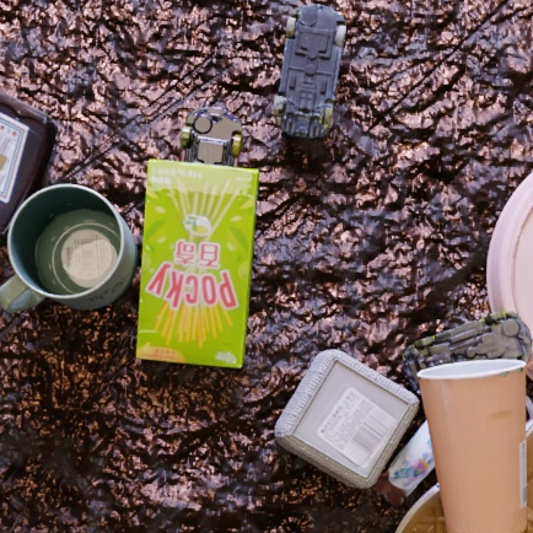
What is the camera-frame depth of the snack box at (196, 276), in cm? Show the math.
Opposite edges: (203, 164), (188, 364)
Actual size across the line of sight ≈ 15.7 cm
Size in the image = √((203 - 188)² + (364 - 164)²) = 201 px
Focal length ≈ 1130 px
Distance = focal length · actual size / size in the image = 1130 · 15.7 / 201 = 88.3 cm
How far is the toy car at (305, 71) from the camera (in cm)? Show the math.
Opposite edges: (320, 4), (300, 138)
Actual size across the line of sight ≈ 10.9 cm
Size in the image = √((320 - 300)² + (138 - 4)²) = 135 px
Distance = focal length · actual size / size in the image = 1130 · 10.9 / 135 = 91.2 cm
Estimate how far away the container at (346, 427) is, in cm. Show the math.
Opposite edges: (296, 389), (396, 448)
Actual size across the line of sight ≈ 9.0 cm
Size in the image = √((396 - 296)² + (448 - 389)²) = 116 px
Distance = focal length · actual size / size in the image = 1130 · 9.0 / 116 = 87.7 cm
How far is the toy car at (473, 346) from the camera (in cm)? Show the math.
Opposite edges: (401, 368), (529, 332)
Actual size across the line of sight ≈ 10.7 cm
Size in the image = √((529 - 401)² + (368 - 332)²) = 133 px
Distance = focal length · actual size / size in the image = 1130 · 10.7 / 133 = 90.9 cm
